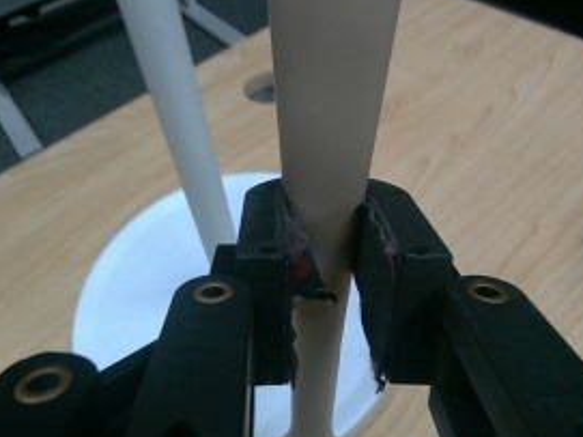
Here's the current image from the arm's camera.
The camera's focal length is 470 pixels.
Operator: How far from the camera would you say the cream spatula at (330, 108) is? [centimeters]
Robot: 7.9
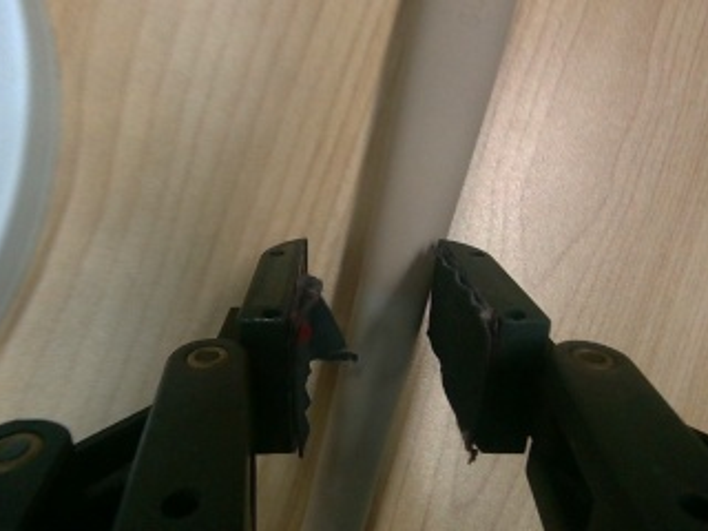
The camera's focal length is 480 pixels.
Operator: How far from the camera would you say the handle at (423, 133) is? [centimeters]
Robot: 11.5
